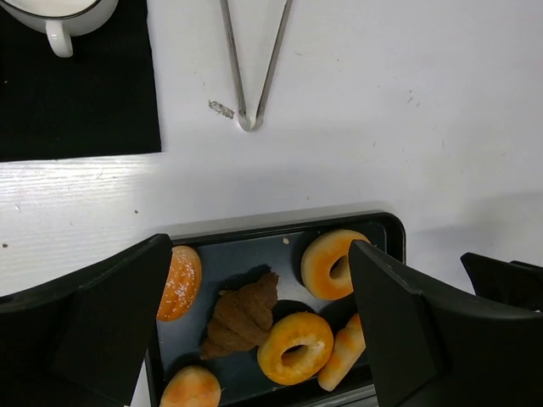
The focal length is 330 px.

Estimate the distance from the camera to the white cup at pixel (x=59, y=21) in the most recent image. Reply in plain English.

The camera is 27.0 centimeters from the white cup at pixel (x=59, y=21) in the most recent image.

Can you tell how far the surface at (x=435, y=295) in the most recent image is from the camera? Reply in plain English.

About 8.2 centimeters.

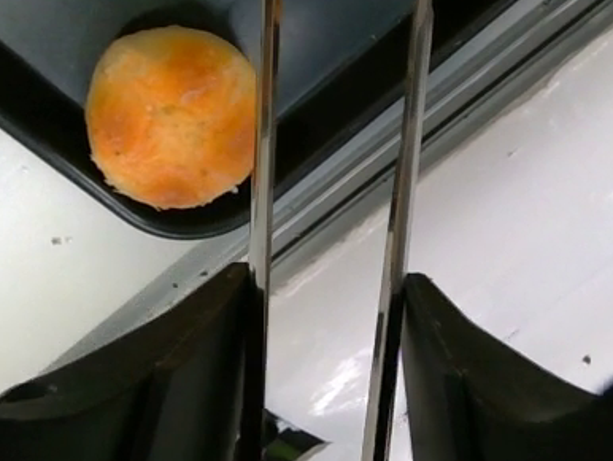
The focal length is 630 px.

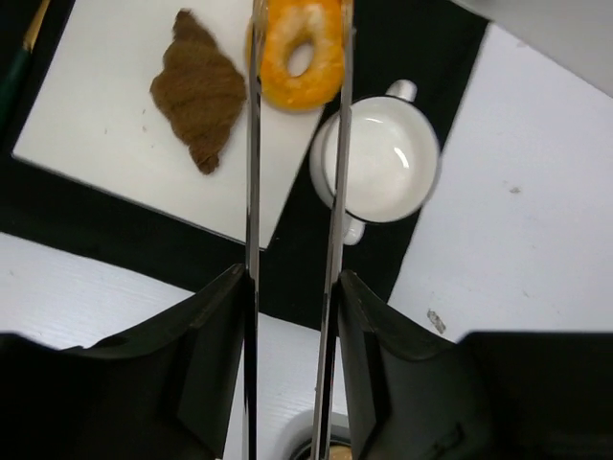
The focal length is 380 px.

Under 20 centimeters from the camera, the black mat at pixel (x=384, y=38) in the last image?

no

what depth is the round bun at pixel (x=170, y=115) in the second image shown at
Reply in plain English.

Somewhere near 21.2 centimeters.

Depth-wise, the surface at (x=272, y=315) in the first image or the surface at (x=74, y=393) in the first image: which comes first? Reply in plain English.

Should be the surface at (x=74, y=393) in the first image.

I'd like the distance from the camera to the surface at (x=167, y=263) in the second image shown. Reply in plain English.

I'd estimate 29.2 centimeters.

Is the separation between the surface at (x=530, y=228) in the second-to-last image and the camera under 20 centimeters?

no

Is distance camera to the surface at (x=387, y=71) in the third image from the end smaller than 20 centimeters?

no

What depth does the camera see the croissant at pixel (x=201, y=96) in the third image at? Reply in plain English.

Maybe 27.9 centimeters.

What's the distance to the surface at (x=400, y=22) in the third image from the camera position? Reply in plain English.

About 34.9 centimeters.

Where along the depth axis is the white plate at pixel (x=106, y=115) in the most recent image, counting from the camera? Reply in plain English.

About 30.5 centimeters.

